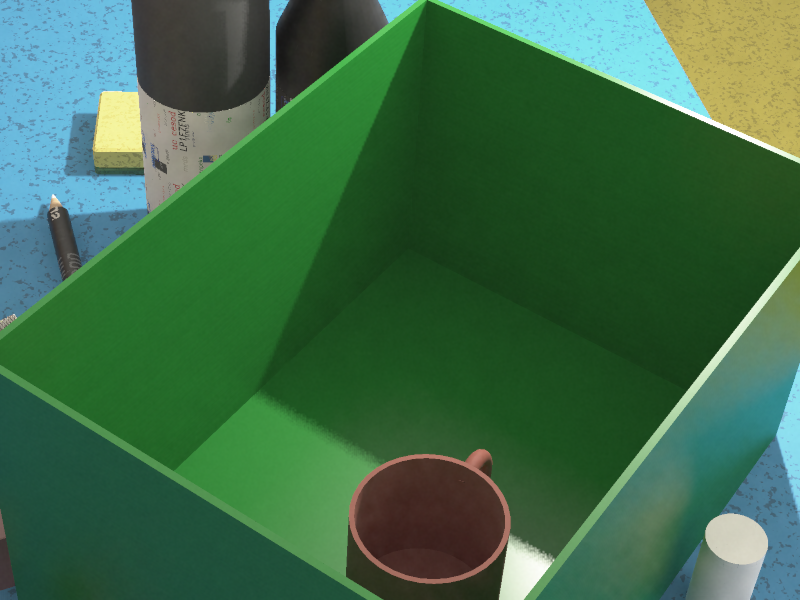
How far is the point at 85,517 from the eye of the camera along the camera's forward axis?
32.82 inches

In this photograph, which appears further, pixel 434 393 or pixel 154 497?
pixel 434 393

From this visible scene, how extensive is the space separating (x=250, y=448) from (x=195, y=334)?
0.11 meters

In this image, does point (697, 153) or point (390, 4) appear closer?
point (697, 153)

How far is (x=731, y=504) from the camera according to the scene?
104.4 cm

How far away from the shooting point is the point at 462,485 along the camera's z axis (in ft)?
3.11

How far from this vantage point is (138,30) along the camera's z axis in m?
1.03

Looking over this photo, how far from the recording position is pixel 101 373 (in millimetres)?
909

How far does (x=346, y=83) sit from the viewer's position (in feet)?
3.28

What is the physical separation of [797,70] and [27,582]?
231.7 centimetres

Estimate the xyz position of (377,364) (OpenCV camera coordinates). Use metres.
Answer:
(-0.015, 0.044, 1.111)

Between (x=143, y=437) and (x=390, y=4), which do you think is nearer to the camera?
(x=143, y=437)

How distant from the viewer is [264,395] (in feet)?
3.56

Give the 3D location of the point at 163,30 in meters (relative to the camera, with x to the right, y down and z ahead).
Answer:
(-0.147, -0.167, 1.013)

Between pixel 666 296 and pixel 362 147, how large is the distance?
221 mm

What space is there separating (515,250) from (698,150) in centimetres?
18.5

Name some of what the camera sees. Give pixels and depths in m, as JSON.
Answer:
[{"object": "marker", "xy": [63, 239], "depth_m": 1.164}, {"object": "cylinder", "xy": [728, 559], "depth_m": 0.931}]

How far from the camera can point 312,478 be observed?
1038 millimetres
